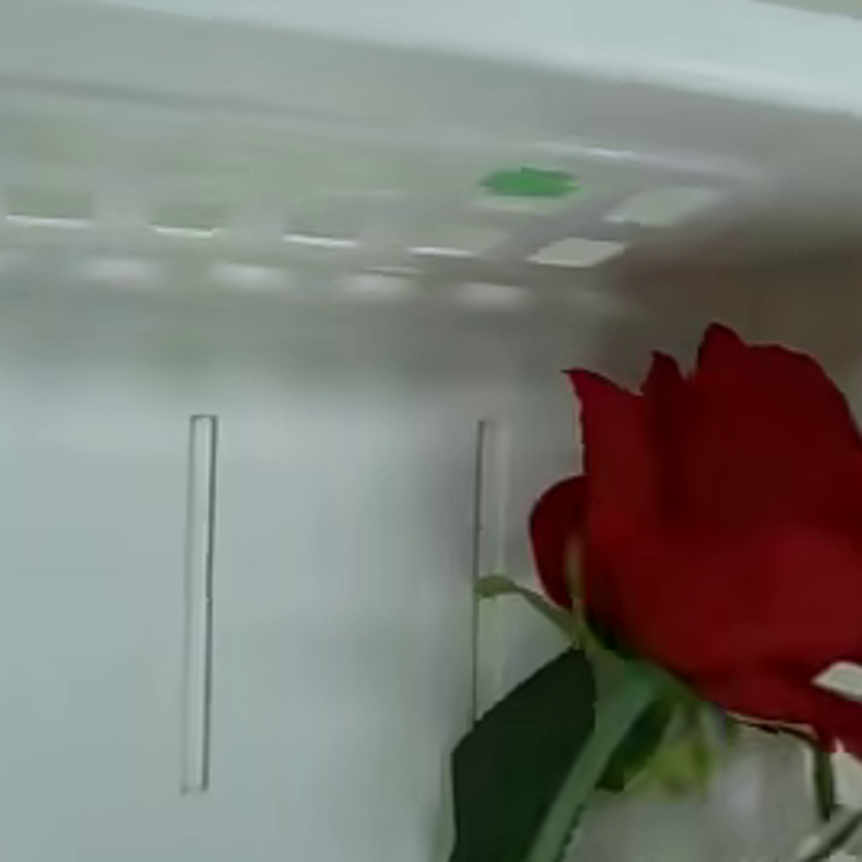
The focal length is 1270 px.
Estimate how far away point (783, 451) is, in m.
0.214
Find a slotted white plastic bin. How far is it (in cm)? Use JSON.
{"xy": [168, 387], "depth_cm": 24.9}
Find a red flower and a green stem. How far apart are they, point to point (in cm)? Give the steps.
Red flower: at (747, 532), depth ≈ 21.2 cm
Green stem: at (635, 689), depth ≈ 23.1 cm
Gap across the image ≈ 3.5 cm
Depth gap = 23.1 - 21.2 = 1.9 cm
Distance = √(gap across the image² + depth gap²) = √(3.5² + 1.9²) = 4.0 cm
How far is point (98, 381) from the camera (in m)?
0.244
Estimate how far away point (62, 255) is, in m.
0.241
